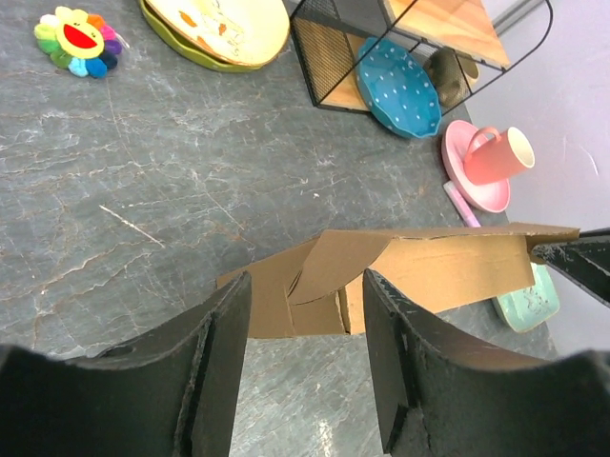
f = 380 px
Judging from the image, how far is pixel (259, 246) from pixel (154, 149)? Use cm. Digits only.
15.0
Between pixel (296, 32) and pixel (541, 251), how far is it? Use cm. Digits only.
45.8
Which is farther out, pixel (541, 251) or pixel (509, 107)?
pixel (509, 107)
depth from camera for pixel (218, 235)
Use cm. Digits only.
39.6
Which is nearer to us in this shot, pixel (296, 32) or pixel (130, 358)?
pixel (130, 358)
